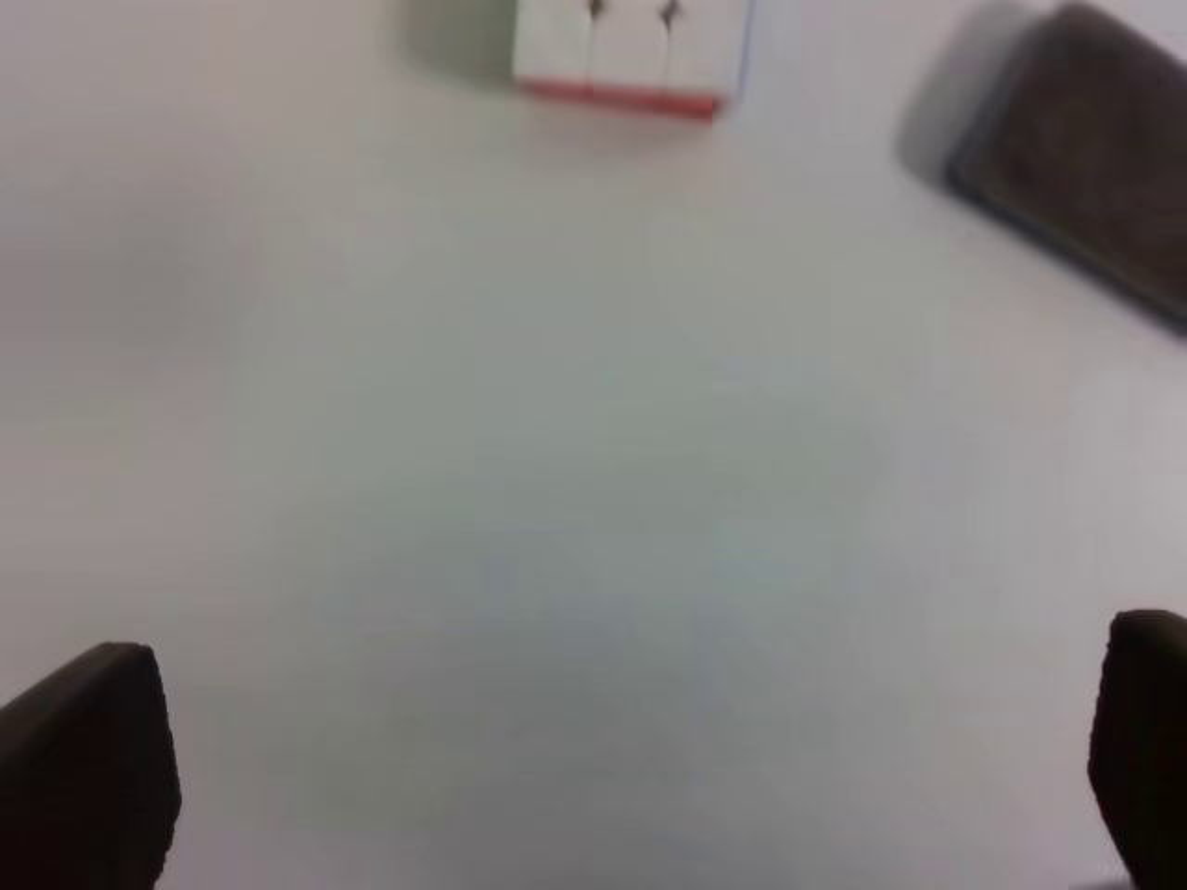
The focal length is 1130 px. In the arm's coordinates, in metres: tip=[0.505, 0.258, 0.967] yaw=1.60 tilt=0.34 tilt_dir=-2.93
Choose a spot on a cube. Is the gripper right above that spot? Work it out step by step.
Cube: pixel (670, 56)
Where the gripper would land: (657, 478)
Error right in the image: about 0.007 m
Error up in the image: about 0.109 m
Image right, in the arm's axes = (cos(yaw), sin(yaw)) = (cos(1.60), sin(1.60)) = (-0.029, 1.000)
Image up, in the arm's axes = (-sin(yaw), cos(yaw)) = (-1.000, -0.029)
Move = error right * image right + error up * image up = 0.007 * (-0.029, 1.000) + 0.109 * (-1.000, -0.029) = (-0.109, 0.004) m
Target = tip + move = (0.505, 0.258) + (-0.109, 0.004) = (0.396, 0.262) m
Distance to move = sqrt((-0.109)^2 + 0.004^2) = 0.109 m
Lined up (within 0.02 m)? 0.109 >= 0.02, so no
